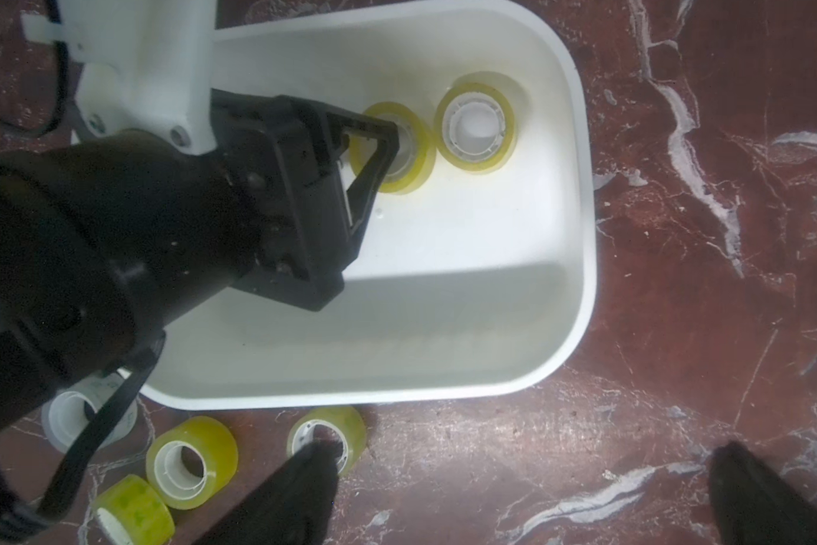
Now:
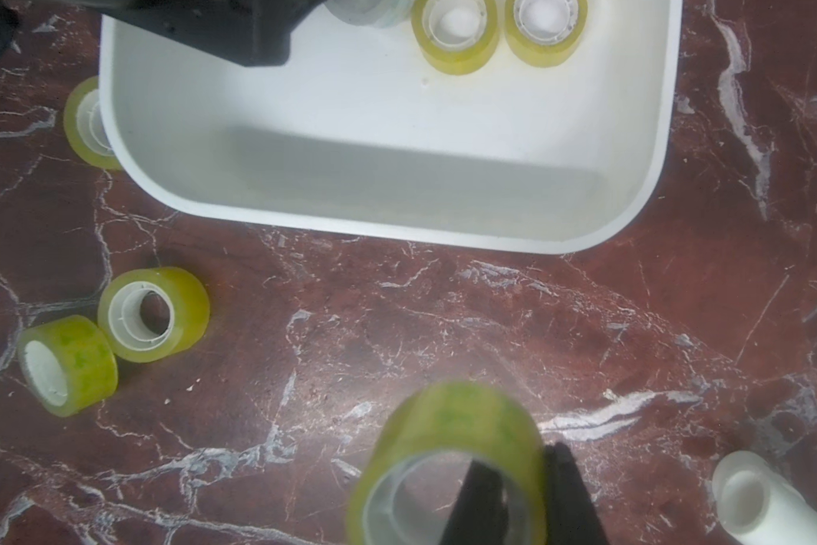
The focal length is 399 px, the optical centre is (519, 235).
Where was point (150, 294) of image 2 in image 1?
[184, 448]
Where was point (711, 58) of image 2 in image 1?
[655, 123]
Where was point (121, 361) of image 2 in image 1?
[173, 510]
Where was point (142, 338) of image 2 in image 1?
[186, 486]
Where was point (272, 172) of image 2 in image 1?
[262, 323]
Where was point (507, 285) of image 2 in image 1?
hidden
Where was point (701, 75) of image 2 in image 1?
[648, 143]
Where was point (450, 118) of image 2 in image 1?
[408, 240]
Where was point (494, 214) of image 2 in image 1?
[463, 328]
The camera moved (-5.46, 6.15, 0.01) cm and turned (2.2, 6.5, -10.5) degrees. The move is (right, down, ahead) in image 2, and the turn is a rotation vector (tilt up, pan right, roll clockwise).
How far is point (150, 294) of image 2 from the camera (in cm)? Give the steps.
In image 1: (184, 448)
Lens distortion: small, but non-square pixels can throw off triangulation
Estimated depth ≈ 23.5 cm
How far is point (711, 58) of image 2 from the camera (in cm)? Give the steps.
In image 1: (655, 123)
Lens distortion: small, but non-square pixels can throw off triangulation
Estimated depth ≈ 24.1 cm
